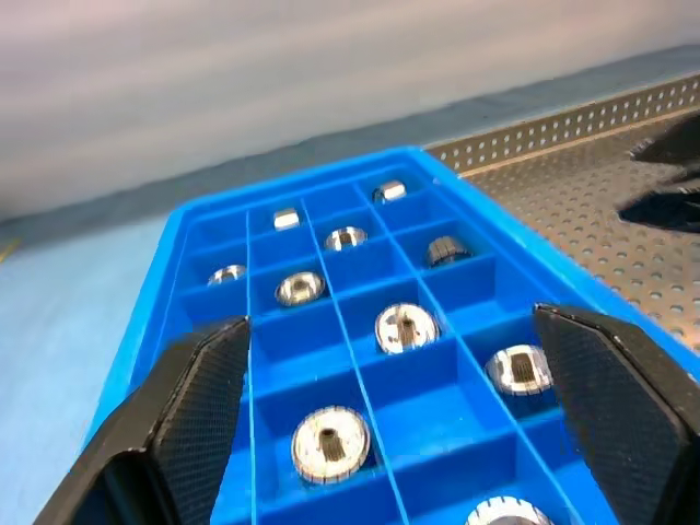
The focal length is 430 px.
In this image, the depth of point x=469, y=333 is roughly 0.212 m.
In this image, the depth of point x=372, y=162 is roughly 0.383 m.
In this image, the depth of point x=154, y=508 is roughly 0.062 m.
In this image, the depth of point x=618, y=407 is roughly 0.072 m.
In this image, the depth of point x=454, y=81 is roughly 0.625 m.
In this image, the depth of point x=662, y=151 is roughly 0.236 m.
